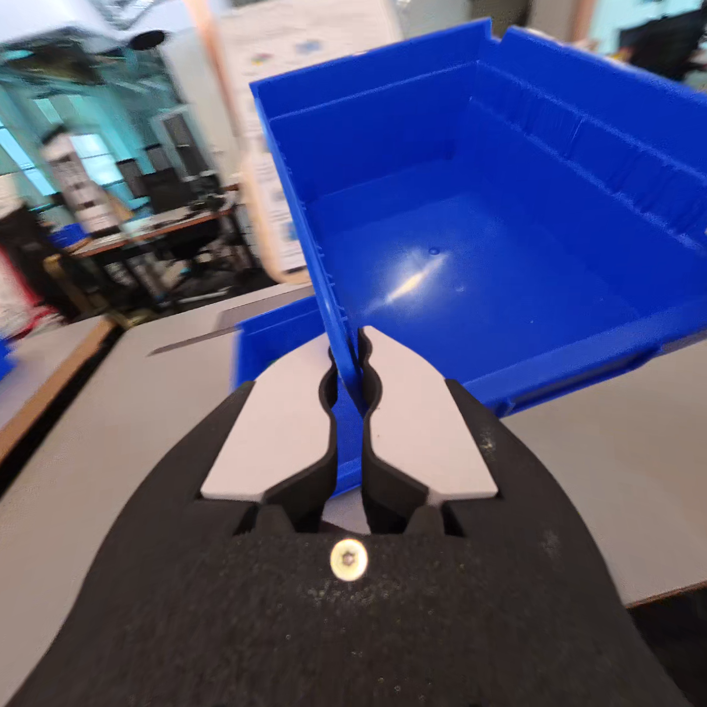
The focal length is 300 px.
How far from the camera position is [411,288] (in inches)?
9.50

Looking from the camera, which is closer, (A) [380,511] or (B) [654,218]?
(B) [654,218]

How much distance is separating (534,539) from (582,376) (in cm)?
11.3

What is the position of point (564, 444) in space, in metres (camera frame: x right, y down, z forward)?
(0.229, 0.099, 0.323)

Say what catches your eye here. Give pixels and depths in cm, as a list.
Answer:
- grey table (115, 421): 52.2 cm
- empty blue box (497, 244): 25.0 cm

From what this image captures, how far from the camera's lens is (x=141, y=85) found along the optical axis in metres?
4.545

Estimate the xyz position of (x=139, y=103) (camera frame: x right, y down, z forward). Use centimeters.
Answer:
(-338.6, -394.4, 468.2)

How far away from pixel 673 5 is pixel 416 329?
264.48 inches

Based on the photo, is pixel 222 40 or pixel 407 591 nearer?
pixel 407 591

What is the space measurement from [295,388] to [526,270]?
22.2cm

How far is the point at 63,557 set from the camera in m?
0.353

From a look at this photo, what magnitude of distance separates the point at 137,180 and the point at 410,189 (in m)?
3.480

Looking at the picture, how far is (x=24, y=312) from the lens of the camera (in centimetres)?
89.9

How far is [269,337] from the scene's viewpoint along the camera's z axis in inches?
19.84

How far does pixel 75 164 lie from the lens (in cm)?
93.4

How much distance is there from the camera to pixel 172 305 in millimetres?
2668

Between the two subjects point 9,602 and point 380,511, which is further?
point 9,602

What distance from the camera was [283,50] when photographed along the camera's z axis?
1.568 ft
